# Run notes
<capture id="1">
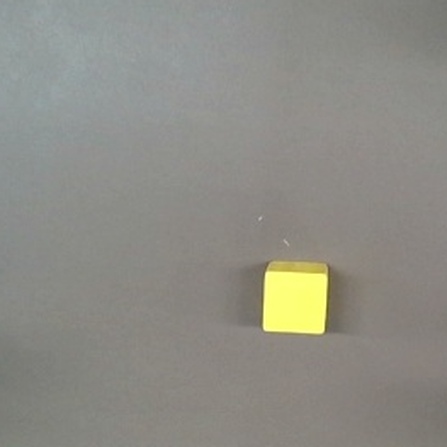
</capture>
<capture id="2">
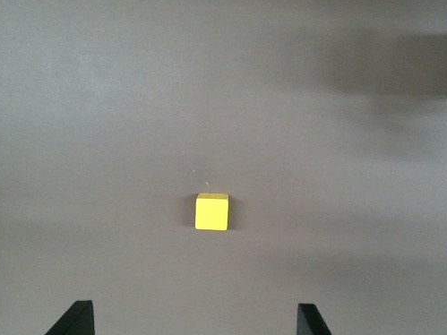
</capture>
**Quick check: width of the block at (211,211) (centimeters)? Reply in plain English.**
The breadth of the block at (211,211) is about 5.2 centimetres.

